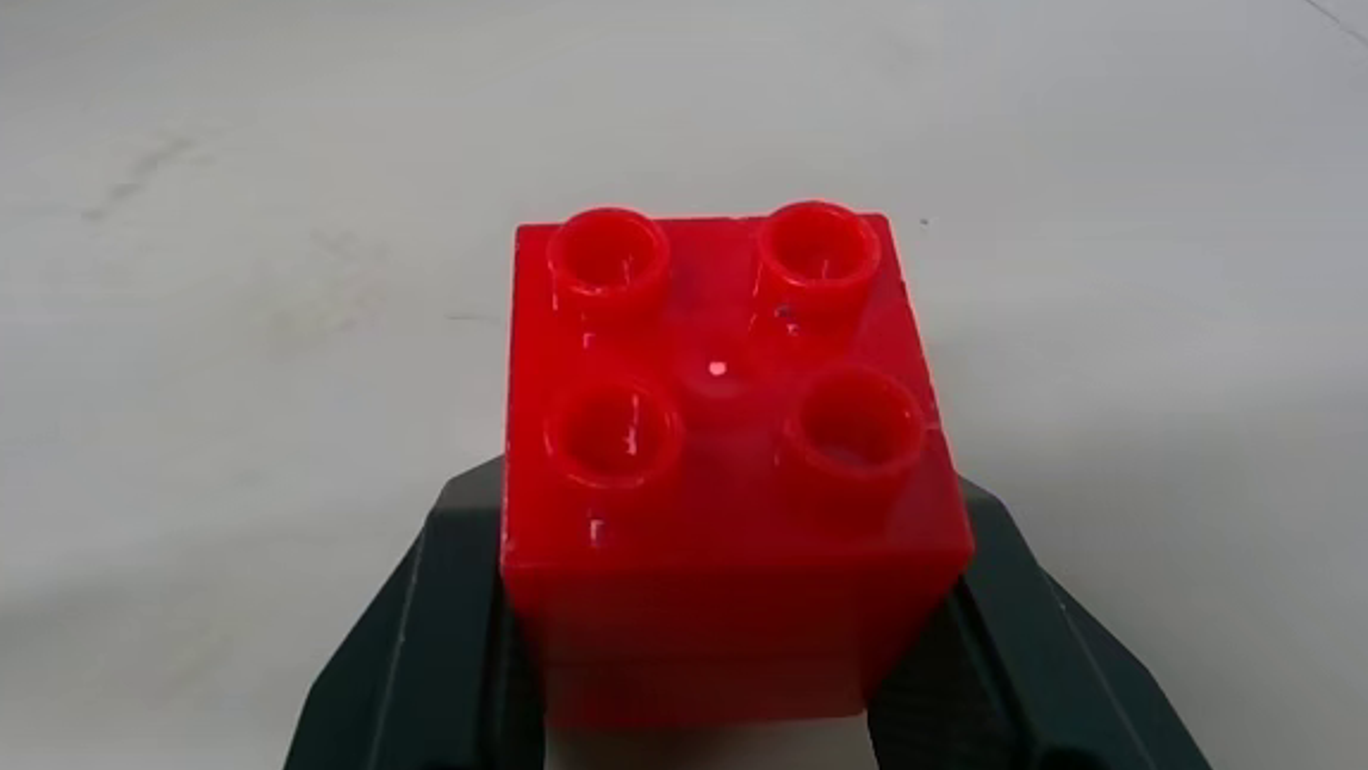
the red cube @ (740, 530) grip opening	32 mm
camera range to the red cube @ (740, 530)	64 mm
